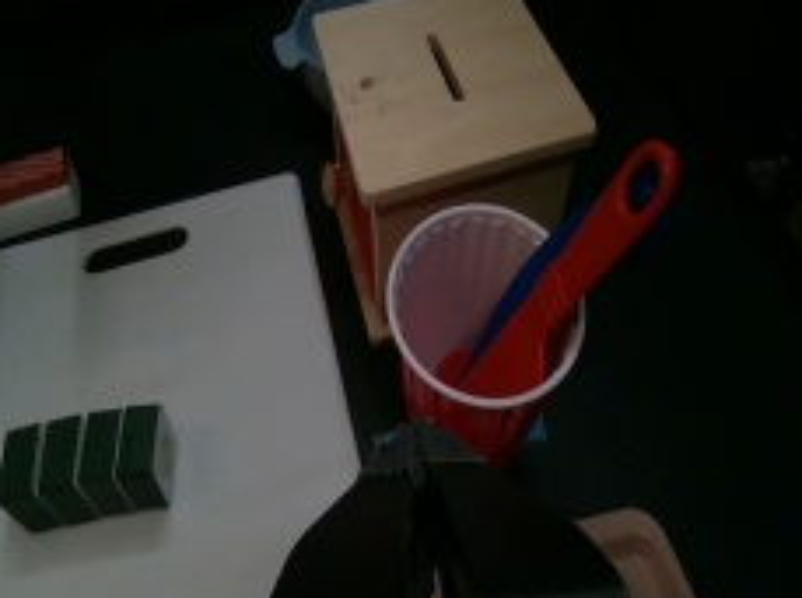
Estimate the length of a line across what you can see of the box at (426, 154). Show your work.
True size ≈ 17.7 cm
Edge pixels: (322, 187), (583, 105)
Apparent size = sqrt((583 - 322)^2 + (187 - 105)^2) = 274 px
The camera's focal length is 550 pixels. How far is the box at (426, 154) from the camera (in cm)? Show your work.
Distance = focal length * true size / apparent size = 550 * 17.7 / 274 = 35.5 cm
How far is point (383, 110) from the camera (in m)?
0.340
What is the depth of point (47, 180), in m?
0.448
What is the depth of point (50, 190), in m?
0.453
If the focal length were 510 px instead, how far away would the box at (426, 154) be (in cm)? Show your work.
Distance = focal length * true size / apparent size = 510 * 17.7 / 274 = 32.9 cm
